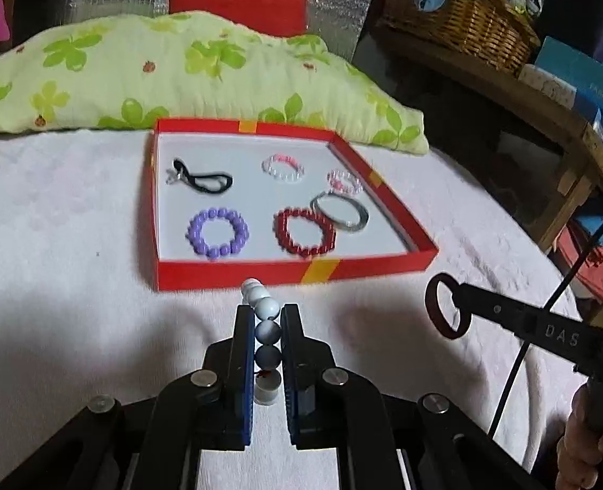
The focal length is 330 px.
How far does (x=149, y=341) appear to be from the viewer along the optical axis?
19.1 centimetres

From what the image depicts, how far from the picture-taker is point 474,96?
95.1 centimetres

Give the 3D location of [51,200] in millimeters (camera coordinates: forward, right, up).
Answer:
(248, -241, 41)

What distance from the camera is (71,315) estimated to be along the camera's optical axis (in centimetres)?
18.1

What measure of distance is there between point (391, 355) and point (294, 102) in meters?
0.389

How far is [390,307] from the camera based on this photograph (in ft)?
0.916

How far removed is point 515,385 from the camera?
0.250m

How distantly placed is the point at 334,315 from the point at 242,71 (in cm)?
38.1

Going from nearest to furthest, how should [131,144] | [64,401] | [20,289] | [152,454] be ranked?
[152,454] → [64,401] → [20,289] → [131,144]

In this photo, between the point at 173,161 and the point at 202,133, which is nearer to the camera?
the point at 173,161

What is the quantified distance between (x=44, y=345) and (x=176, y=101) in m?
0.359

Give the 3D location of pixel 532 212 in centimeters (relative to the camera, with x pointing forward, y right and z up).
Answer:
(76.9, 66.8, 8.2)

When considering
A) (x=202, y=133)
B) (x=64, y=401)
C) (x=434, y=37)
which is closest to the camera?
(x=64, y=401)

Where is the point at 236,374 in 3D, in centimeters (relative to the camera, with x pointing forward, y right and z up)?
(7.9, -1.6, -3.4)

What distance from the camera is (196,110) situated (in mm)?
415

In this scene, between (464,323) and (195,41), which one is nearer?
(464,323)

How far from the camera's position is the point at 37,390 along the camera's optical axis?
0.135 meters

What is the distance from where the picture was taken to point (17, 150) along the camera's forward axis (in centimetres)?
29.0

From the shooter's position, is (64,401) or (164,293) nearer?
(64,401)

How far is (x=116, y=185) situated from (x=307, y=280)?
216 mm

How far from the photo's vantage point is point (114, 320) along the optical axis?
0.192 m

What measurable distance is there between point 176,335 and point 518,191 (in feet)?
3.184

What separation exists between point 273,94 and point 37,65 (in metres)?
0.370
